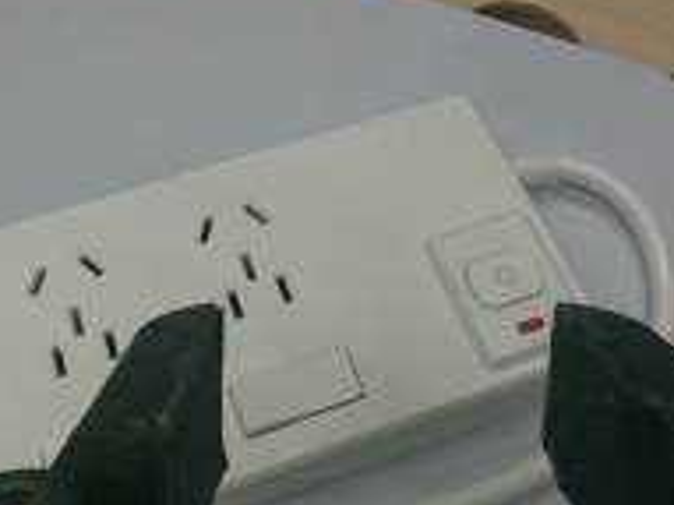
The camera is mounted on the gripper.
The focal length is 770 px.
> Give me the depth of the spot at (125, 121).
25.4cm
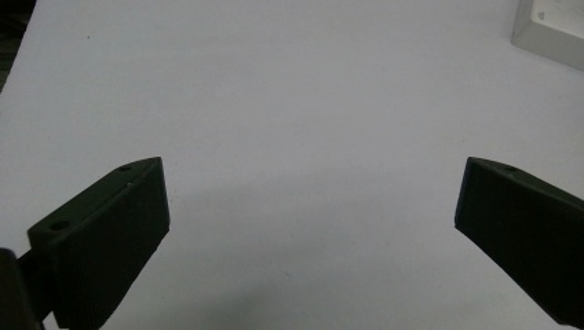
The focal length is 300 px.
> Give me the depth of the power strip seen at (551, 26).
24.8cm
